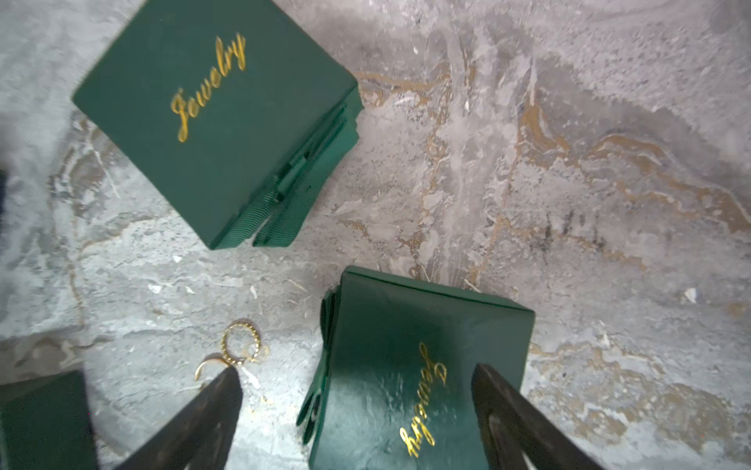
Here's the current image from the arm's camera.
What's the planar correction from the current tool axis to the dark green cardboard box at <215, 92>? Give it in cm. Left: 6.0 cm, up: 8.8 cm
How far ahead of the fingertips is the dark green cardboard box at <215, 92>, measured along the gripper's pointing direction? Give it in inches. 2.2 in
